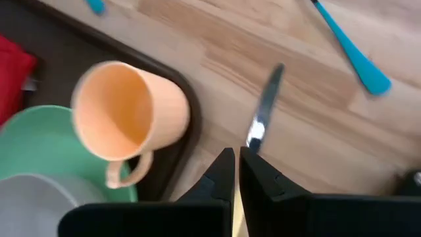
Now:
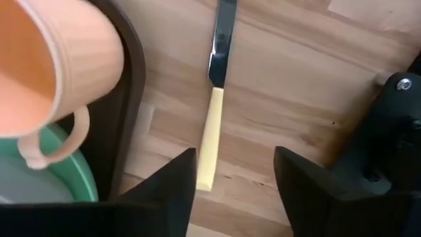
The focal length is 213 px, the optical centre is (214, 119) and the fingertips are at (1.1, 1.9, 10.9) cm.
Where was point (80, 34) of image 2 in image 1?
[170, 103]
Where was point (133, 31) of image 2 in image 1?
[198, 105]
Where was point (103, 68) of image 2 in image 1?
[175, 126]
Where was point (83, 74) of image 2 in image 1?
[163, 128]
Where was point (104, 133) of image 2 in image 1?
[157, 176]
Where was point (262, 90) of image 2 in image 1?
[289, 163]
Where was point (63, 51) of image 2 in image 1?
[160, 111]
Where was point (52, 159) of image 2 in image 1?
[122, 184]
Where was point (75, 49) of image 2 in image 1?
[165, 111]
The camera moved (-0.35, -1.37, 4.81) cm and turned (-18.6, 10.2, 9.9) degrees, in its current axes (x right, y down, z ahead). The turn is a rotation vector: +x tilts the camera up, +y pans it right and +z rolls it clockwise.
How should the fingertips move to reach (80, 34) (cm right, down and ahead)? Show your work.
Same point in image 1: (170, 103)
Lens distortion: small
Without the rotation = (170, 103) rotated by (18.6, -10.2, -9.9) degrees = (114, 39)
Parallax in x = 114 − 80 = 34 px
Pixels from centre = 114 − 214 = -100 px
Depth = (focal length × move right − pixels from centre × move ahead) / parallax = (213 × (-0.35) − (-100) × 4.81) / 34 = (-74.55 − (-481)) / 34 = 406.45 / 34 = 12.0 cm
Right of the camera = (x − centre x) × depth / focal length = (80 − 214) × 12.0 / 213 = -7.5 cm
Down from the camera = (y − centre y) × depth / focal length = (34 − 119) × 12.0 / 213 = -4.8 cm
Offset = (right, down, depth) − fingertips = (-7.5, -4.8, 12.0) − (1.1, 1.9, 10.9) = (-8.6, -6.7, 1.1) cm
Would closing now pinch that exact spot? no
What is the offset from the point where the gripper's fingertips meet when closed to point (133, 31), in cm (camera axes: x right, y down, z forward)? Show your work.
Same point in image 1: (198, 105)
Lens distortion: small
Without the rotation = (198, 105) rotated by (18.6, -10.2, -9.9) degrees = (147, 37)
Parallax in x = 147 − 133 = 14 px
Pixels from centre = 147 − 214 = -67 px
Depth = (focal length × move right − pixels from centre × move ahead) / parallax = (213 × (-0.35) − (-67) × 4.81) / 14 = (-74.55 − (-322.27)) / 14 = 247.72 / 14 = 17.7 cm
Right of the camera = (x − centre x) × depth / focal length = (133 − 214) × 17.7 / 213 = -6.7 cm
Down from the camera = (y − centre y) × depth / focal length = (31 − 119) × 17.7 / 213 = -7.3 cm
Offset = (right, down, depth) − fingertips = (-6.7, -7.3, 17.7) − (1.1, 1.9, 10.9) = (-7.8, -9.2, 6.8) cm
Would closing now pinch that exact spot? no
